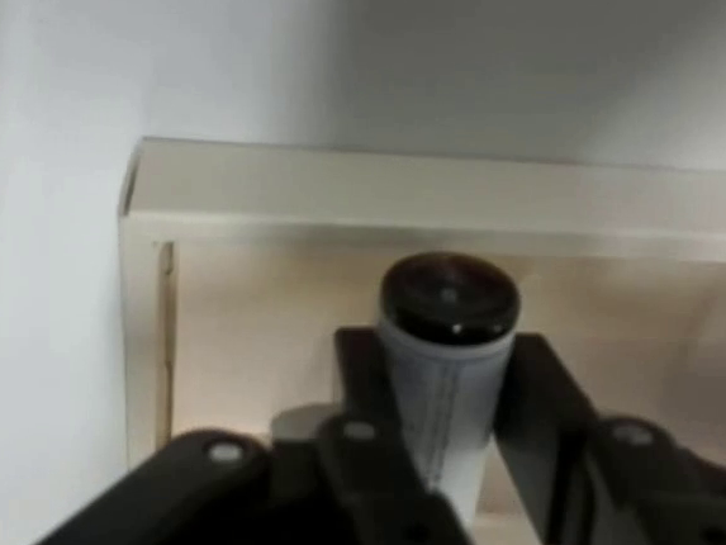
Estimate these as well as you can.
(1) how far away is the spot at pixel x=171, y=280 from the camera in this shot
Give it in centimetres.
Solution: 20.1 centimetres
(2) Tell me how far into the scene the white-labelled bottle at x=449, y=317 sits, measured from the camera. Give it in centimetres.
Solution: 15.4 centimetres
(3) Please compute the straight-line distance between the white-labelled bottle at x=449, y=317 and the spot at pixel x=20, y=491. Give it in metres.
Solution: 0.151 metres
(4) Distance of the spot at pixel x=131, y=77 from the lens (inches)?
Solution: 6.8 inches
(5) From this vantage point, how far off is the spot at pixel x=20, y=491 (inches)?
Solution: 9.7 inches
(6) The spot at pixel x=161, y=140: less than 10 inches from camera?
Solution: yes
